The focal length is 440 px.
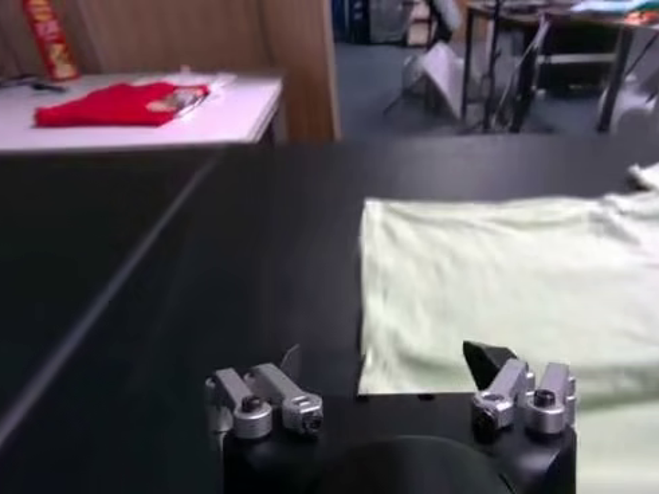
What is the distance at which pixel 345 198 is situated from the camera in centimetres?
52.5

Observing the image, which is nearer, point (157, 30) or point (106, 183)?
point (106, 183)

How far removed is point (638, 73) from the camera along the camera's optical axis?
3010 mm

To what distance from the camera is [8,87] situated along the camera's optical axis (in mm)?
1147

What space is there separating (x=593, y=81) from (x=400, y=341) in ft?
13.503

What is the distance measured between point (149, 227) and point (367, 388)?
13.01 inches

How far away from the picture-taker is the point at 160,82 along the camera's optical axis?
976 millimetres

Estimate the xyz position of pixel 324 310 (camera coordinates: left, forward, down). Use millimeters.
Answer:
(4, 362, 52)

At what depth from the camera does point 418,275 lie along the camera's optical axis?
38.6cm

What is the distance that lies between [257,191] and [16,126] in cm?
59.1

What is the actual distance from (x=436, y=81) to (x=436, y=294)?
9.887ft

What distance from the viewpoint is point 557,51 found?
351.2 centimetres

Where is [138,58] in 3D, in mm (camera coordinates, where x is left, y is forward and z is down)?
(561, 1352, -558)

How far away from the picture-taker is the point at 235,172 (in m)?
0.609

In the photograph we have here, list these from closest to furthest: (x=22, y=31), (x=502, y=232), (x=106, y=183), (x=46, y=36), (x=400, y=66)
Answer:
(x=502, y=232), (x=106, y=183), (x=46, y=36), (x=22, y=31), (x=400, y=66)

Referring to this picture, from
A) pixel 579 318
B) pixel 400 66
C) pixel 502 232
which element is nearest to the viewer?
pixel 579 318

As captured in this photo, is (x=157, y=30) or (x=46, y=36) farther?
(x=157, y=30)

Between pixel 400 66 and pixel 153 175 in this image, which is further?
pixel 400 66

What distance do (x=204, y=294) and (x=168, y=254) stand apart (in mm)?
87

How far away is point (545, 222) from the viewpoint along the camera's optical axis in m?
0.432

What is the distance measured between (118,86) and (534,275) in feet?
3.116

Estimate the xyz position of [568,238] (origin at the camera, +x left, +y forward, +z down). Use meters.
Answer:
(-0.235, 0.413, -0.009)

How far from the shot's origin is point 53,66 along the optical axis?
3.847 feet
